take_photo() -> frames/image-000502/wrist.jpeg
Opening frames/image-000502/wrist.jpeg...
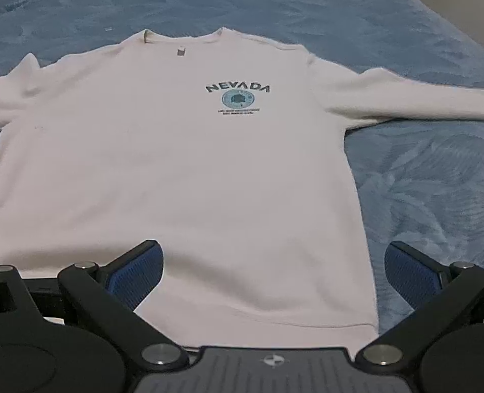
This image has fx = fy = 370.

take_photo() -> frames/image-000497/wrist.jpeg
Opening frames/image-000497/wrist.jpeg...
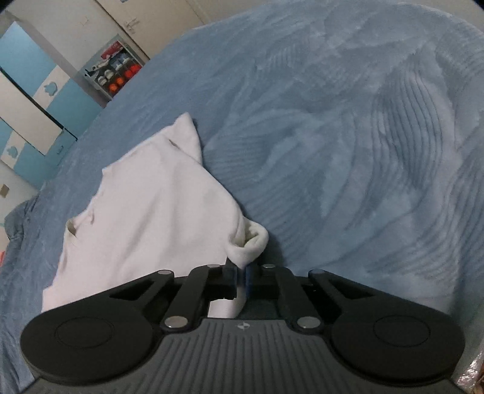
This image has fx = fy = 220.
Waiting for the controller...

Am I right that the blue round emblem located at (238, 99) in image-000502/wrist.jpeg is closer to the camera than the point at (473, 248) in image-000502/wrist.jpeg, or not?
Nope.
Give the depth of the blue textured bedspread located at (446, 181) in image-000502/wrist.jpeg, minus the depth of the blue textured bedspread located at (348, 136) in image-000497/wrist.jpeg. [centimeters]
25.2 cm.
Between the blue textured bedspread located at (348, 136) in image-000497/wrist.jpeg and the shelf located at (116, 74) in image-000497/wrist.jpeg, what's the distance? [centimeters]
250.7 cm.
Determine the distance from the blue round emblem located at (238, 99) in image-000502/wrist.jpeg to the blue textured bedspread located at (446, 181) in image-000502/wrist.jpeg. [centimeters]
29.7 cm.
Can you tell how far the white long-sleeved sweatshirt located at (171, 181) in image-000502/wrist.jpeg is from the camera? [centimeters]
39.7 cm.
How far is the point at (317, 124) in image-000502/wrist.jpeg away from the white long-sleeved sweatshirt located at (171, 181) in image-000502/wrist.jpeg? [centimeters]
21.3 cm.
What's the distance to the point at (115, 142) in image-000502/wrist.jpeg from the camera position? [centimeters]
43.4 cm.
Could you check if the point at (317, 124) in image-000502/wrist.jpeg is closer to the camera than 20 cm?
Nope.
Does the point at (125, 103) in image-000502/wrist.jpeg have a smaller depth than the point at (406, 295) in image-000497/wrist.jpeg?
Nope.
